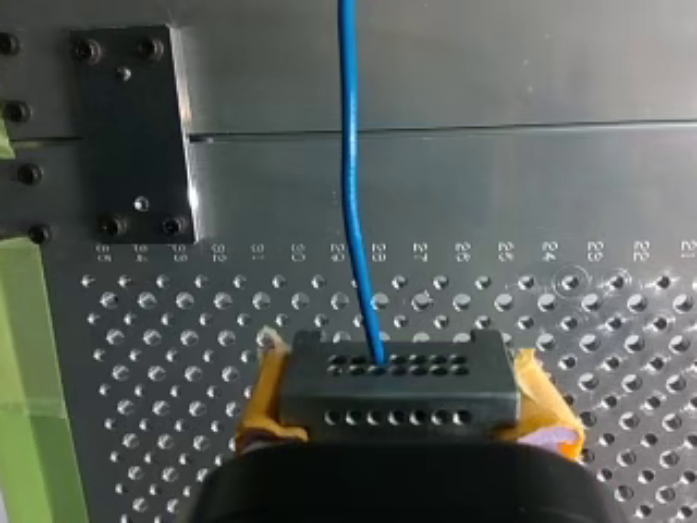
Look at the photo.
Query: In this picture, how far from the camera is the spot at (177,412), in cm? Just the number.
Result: 35.5
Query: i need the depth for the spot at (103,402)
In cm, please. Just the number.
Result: 36.1
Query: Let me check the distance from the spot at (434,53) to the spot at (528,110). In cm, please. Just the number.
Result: 4.8
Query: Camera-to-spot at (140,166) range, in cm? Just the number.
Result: 32.0
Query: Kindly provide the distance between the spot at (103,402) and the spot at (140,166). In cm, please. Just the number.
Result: 13.2
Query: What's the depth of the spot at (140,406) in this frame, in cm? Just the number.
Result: 35.8
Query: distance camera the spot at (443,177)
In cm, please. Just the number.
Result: 29.9
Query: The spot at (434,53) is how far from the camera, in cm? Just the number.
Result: 28.7
